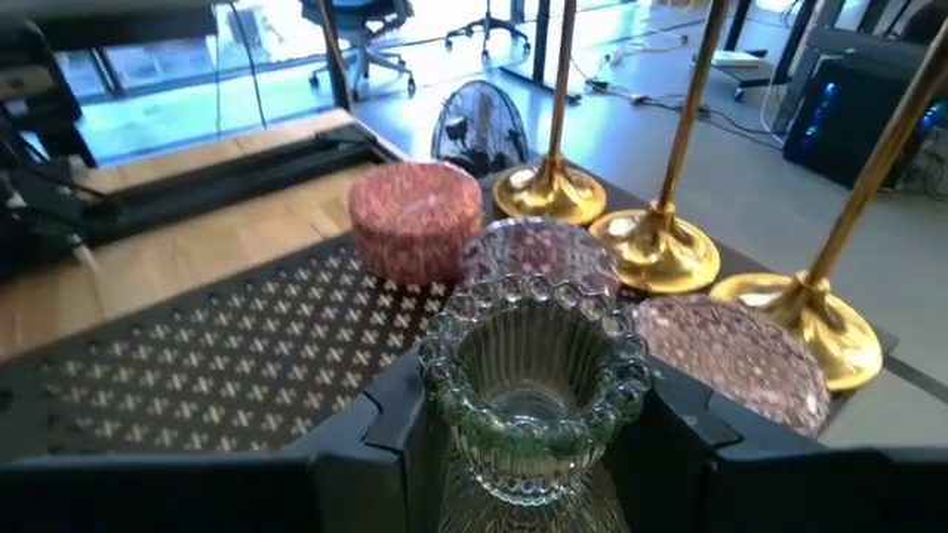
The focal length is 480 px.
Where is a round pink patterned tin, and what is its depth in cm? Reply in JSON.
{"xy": [416, 200], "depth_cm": 21.2}
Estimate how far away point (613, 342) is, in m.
0.08
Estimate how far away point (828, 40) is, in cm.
224.7
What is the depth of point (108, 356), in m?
0.19
